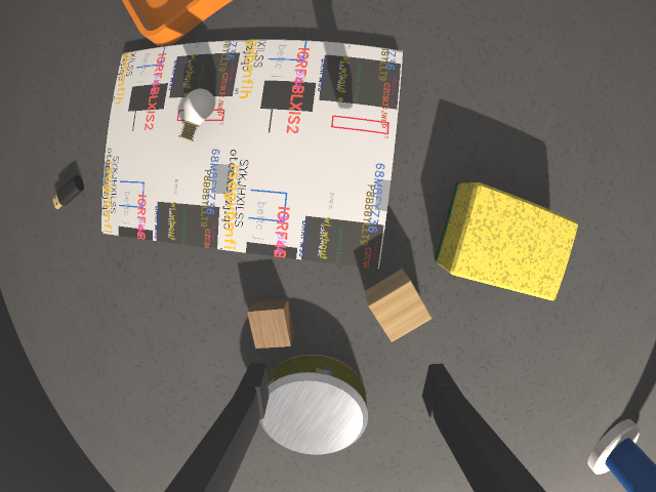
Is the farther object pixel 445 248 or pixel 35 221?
pixel 35 221

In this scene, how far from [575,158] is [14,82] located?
1.950ft

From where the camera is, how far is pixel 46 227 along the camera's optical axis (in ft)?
0.77

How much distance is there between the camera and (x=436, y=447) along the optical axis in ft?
0.83

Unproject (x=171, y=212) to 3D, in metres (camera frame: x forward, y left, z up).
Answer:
(0.215, 0.116, 0.025)

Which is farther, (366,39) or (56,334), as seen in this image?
(56,334)

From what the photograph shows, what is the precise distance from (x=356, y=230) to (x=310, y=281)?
52mm

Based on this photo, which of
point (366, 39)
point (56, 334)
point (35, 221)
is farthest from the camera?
point (56, 334)

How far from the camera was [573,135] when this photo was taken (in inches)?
7.86

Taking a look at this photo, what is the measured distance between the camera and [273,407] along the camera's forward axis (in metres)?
0.21

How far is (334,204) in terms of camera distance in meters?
0.21

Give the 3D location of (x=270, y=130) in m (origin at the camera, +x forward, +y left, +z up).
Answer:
(0.202, 0.039, 0.078)

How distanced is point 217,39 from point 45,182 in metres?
0.22

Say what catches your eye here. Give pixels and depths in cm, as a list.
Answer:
- plug (69, 192): 21.4 cm
- block (271, 324): 21.4 cm
- can (315, 405): 20.9 cm
- bulb (196, 111): 18.3 cm
- cube (397, 305): 19.7 cm
- book (256, 149): 20.5 cm

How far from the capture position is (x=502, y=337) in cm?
23.1

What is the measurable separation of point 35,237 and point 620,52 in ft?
2.10

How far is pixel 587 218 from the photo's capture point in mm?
211

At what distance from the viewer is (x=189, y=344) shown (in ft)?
0.80
